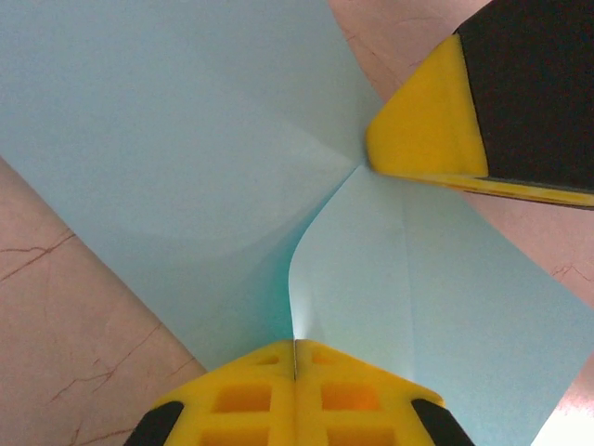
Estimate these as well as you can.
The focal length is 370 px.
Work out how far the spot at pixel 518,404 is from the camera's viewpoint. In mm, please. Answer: Around 134 mm.
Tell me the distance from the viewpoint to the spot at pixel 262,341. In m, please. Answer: Maybe 0.094 m.
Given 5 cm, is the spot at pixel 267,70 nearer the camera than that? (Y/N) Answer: N.
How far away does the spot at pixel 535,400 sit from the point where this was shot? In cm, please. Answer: Close to 13.9 cm.
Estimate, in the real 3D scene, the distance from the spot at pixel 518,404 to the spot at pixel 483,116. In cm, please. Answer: ~11.3 cm
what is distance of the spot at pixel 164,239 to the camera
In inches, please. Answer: Around 3.4 in.
